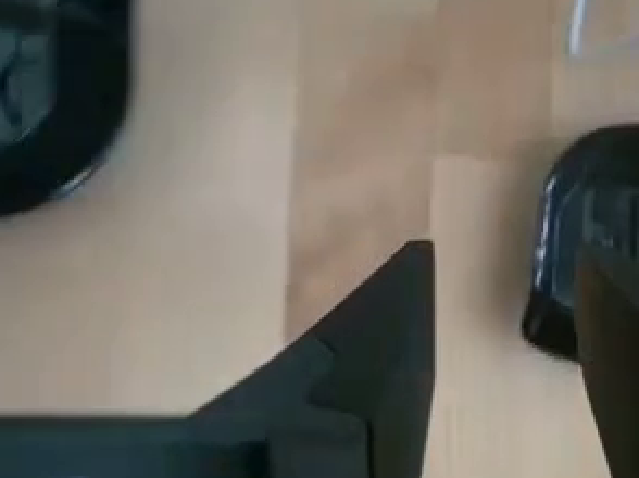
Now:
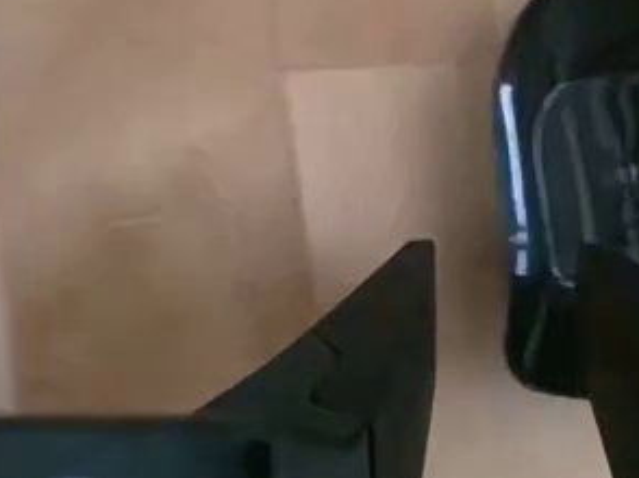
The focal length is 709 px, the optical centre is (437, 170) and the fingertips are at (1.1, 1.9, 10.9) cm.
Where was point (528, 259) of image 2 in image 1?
[541, 279]
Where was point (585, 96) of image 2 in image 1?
[595, 195]
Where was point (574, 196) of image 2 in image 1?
[574, 256]
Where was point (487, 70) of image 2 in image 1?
[543, 174]
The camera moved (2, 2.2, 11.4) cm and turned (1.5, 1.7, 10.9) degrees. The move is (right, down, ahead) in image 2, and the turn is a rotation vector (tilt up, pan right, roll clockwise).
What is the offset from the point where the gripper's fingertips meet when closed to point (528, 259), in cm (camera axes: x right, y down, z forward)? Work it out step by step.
In image 1: (541, 279)
Lens distortion: small, but the shift is too small to rely on once the turn is undone
Estimated depth ≈ 11.9 cm
Right of the camera = (x - centre x) × depth / focal length = (528 - 437) × 11.9 / 709 = 1.5 cm
Down from the camera = (y - centre y) × depth / focal length = (259 - 170) × 11.9 / 709 = 1.5 cm
From the fingertips = (right, down, depth) - fingertips = (1.5, 1.5, 11.9) - (1.1, 1.9, 10.9) = (0.4, -0.4, 1.0) cm
Between the fingers? maybe
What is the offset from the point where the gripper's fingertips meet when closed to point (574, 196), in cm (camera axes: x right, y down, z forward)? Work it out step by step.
In image 1: (574, 256)
Lens distortion: small
Without the rotation = (574, 256) rotated by (-1.5, -1.7, -10.9) degrees = (568, 249)
Disparity in y = 249 - 196 = 53 px
Pixels from centre = 249 - 170 = 79 px
Depth = (focal length × move down - pixels from centre × move ahead) / disparity = (709 × 2.2 - 79 × 11.4) / 53 = (1559.8 - 900.6) / 53 = 659.2 / 53 = 12.4 cm
Right of the camera = (x - centre x) × depth / focal length = (574 - 437) × 12.4 / 709 = 2.4 cm
Down from the camera = (y - centre y) × depth / focal length = (196 - 170) × 12.4 / 709 = 0.5 cm
From the fingertips = (right, down, depth) - fingertips = (2.4, 0.5, 12.4) - (1.1, 1.9, 10.9) = (1.3, -1.4, 1.5) cm
Between the fingers? no
